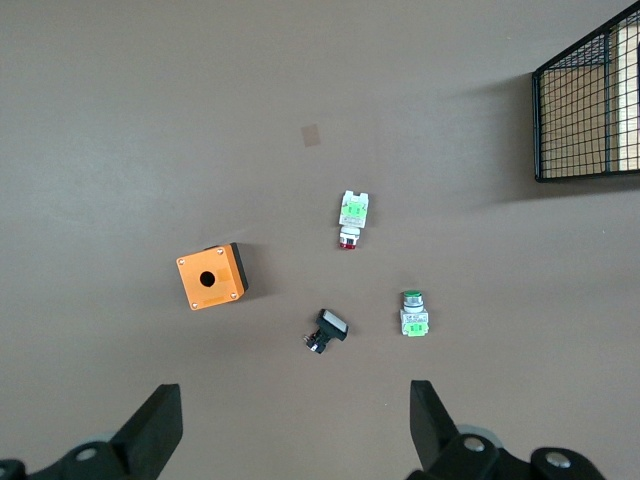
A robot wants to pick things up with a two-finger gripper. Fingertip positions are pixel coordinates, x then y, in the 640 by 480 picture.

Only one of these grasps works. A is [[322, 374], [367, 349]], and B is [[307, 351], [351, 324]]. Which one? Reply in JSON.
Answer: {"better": "B", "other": "misses"}

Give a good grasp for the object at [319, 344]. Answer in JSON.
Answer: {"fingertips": [[309, 321], [347, 339]]}

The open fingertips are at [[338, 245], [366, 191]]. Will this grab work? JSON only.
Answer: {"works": true}

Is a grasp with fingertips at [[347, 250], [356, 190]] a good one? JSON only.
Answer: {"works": true}

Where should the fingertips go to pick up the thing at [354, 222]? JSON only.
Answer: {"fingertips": [[332, 217], [370, 223]]}

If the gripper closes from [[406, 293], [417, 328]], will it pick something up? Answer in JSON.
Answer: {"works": false, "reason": "too_narrow"}

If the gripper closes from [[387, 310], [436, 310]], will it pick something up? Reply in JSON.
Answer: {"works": true}

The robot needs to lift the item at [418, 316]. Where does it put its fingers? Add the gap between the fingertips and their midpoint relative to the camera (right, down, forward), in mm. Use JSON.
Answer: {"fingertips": [[393, 311], [430, 310]], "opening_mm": 56, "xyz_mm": [134, 101, 586]}

